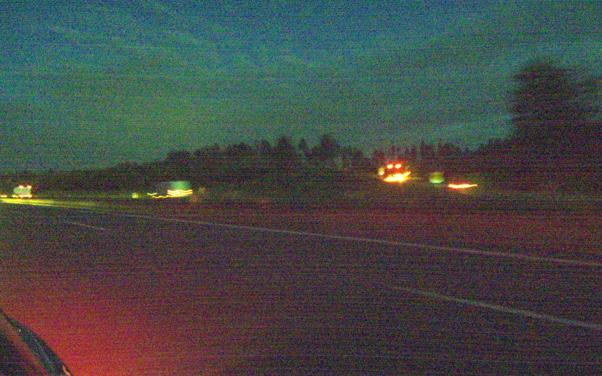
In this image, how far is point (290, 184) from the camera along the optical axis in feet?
154

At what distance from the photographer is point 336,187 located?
4004 centimetres

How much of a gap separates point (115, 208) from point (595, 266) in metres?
27.3

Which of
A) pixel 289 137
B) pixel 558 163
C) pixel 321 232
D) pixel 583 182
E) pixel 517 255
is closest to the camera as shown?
pixel 517 255

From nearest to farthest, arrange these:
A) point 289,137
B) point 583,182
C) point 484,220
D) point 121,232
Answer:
point 484,220, point 121,232, point 583,182, point 289,137

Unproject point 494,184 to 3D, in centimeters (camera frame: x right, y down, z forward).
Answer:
(2913, -55, 4914)

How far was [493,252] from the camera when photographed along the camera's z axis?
7007 mm

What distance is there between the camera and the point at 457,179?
63.7m

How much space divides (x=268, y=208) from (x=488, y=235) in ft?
26.9

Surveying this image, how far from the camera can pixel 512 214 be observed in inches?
317

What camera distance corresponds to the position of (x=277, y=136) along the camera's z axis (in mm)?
56658

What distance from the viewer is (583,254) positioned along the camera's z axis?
22.3 feet

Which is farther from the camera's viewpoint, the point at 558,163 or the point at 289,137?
the point at 289,137

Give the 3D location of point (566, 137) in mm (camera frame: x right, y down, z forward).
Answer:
(32365, -6038, 39865)

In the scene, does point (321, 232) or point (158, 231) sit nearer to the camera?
point (321, 232)

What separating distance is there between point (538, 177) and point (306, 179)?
3058 centimetres

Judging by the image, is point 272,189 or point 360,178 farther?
point 272,189

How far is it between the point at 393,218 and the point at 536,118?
46187mm

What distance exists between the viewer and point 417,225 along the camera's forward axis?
374 inches

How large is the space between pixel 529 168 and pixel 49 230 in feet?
167

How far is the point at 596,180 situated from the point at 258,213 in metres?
40.4

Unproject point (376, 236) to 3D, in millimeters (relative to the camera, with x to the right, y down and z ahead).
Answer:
(2242, 1403, 9556)

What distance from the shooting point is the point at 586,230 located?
7201 millimetres
